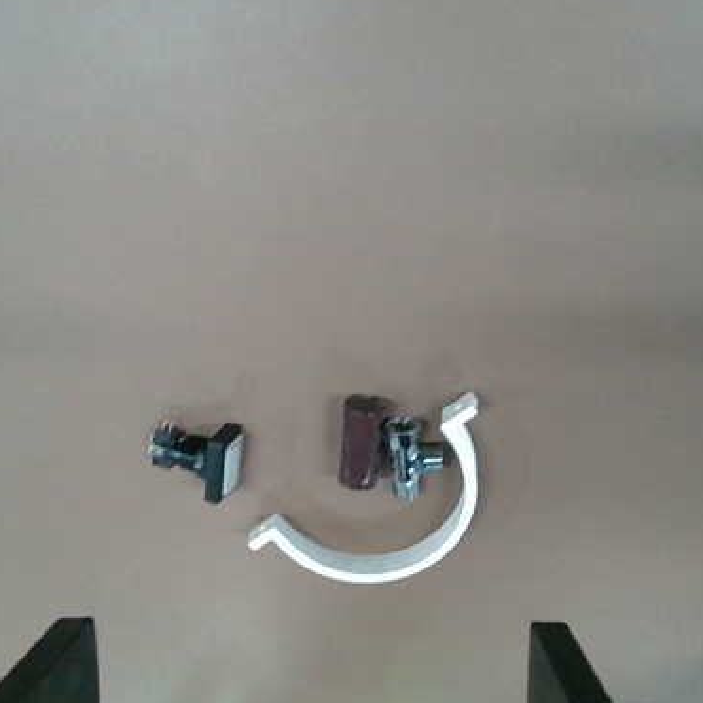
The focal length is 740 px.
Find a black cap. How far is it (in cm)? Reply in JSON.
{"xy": [199, 459], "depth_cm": 51.5}
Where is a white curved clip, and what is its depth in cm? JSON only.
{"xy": [366, 569], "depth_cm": 55.3}
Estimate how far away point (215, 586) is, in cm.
59.0
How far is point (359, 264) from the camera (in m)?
0.476
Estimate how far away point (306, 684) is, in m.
0.623
